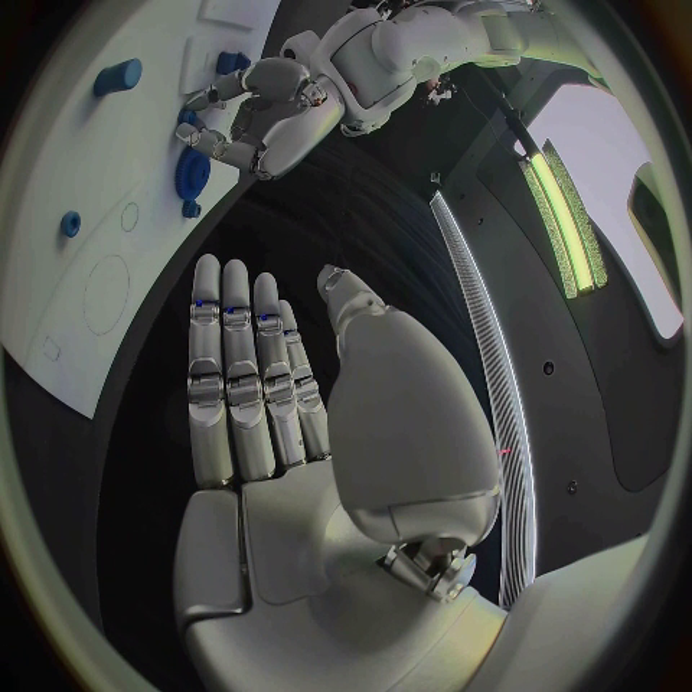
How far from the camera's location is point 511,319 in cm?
130.7

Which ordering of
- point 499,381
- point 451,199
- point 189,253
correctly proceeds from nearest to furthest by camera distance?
point 189,253 → point 499,381 → point 451,199

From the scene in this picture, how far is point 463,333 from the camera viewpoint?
60.16 inches

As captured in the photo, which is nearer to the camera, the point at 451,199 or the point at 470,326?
the point at 470,326

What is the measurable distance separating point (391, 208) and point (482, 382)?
1.531 m

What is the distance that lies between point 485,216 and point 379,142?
1631mm

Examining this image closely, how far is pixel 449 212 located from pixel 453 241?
0.495 meters

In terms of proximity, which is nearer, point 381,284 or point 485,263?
point 381,284

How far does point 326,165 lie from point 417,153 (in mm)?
1956

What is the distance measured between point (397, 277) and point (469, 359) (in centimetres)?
87.4

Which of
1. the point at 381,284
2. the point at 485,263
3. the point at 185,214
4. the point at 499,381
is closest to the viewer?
the point at 185,214

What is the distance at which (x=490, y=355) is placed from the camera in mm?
1474

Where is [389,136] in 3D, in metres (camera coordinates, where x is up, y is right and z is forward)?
(2.347, 0.683, 2.058)

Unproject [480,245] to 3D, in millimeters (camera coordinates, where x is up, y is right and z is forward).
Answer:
(900, 1571, 1739)

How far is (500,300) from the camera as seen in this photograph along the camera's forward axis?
143.6 centimetres

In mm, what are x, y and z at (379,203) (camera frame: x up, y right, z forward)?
(995, 340, 1512)

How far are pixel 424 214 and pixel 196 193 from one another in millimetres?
2822

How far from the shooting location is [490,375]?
1423 mm

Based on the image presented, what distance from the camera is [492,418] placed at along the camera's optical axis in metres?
1.305

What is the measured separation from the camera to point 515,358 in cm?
121.8

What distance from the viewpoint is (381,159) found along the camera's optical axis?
7.494 ft

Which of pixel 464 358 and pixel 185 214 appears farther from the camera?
pixel 464 358

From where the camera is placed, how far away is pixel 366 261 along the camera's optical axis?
105.4 centimetres
